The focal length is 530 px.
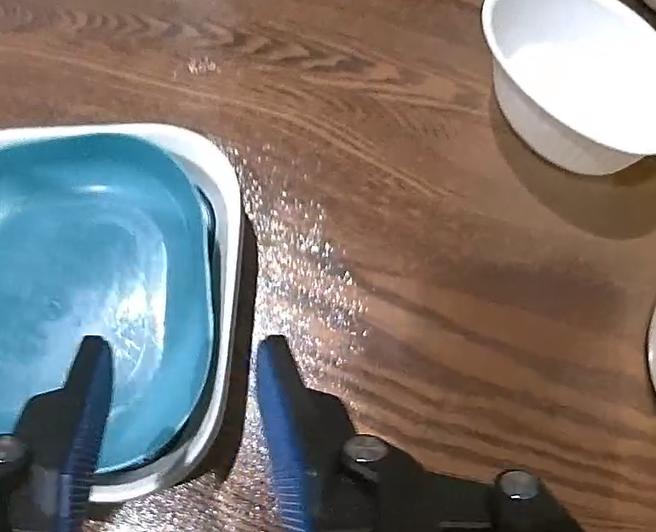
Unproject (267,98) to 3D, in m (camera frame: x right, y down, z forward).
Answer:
(-0.027, -0.080, 0.241)

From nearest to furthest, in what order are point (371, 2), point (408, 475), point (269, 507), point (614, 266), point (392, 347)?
point (408, 475)
point (269, 507)
point (392, 347)
point (614, 266)
point (371, 2)

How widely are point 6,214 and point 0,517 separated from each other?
167mm

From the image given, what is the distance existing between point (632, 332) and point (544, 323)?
0.047 meters

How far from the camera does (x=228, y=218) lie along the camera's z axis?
0.599 feet

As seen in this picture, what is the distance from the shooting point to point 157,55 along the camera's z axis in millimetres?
252

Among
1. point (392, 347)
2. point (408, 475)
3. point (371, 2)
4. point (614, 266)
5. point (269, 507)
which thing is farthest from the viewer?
point (371, 2)

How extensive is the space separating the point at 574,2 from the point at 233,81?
0.619 ft

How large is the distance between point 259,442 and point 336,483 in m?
0.099

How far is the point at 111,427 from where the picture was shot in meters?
0.156

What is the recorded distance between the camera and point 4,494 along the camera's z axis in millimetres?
64

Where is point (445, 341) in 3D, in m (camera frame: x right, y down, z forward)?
(0.045, 0.029, 0.196)

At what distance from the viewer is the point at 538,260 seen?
0.212 meters

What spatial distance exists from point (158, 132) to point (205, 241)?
6.0 cm

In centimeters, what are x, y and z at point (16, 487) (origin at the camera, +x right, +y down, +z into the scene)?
(-4.6, 3.7, 6.7)

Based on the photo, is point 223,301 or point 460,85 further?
point 460,85

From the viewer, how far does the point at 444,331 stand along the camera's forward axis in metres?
0.197

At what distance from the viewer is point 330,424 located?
0.096 m

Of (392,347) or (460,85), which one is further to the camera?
(460,85)

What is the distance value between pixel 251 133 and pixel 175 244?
3.04 inches

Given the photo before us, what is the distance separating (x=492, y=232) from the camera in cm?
21.7

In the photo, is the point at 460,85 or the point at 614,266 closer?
the point at 614,266

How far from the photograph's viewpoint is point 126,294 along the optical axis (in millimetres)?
182
